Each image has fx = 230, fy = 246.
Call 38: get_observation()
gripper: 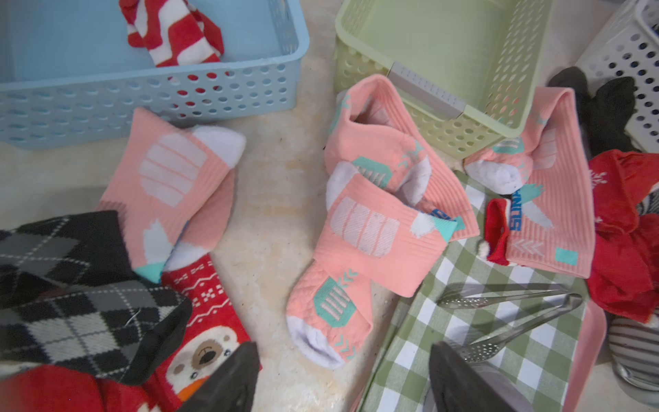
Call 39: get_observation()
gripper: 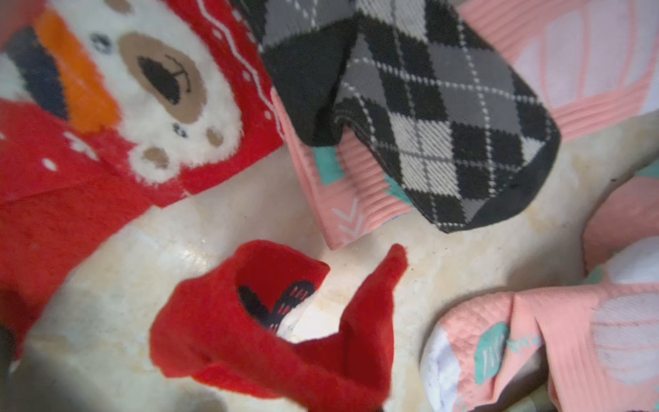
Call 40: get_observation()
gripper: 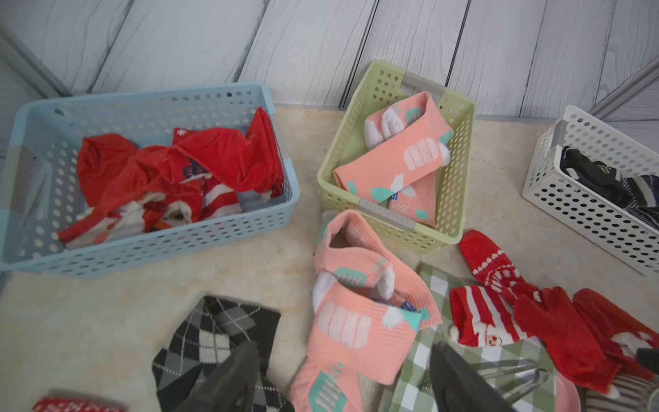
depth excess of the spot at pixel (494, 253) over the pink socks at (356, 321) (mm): 117
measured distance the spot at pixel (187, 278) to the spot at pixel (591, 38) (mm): 812
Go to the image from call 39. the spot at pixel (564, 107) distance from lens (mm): 117
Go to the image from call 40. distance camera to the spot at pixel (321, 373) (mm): 277
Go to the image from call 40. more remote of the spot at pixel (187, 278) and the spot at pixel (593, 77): spot at pixel (593, 77)
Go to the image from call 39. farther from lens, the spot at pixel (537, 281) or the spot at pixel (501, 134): spot at pixel (537, 281)
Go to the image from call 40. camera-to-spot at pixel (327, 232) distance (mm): 266
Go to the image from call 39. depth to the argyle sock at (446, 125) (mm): 106
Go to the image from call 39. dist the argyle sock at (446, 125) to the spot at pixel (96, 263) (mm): 185
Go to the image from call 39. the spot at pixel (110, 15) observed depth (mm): 78
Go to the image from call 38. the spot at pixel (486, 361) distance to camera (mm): 259
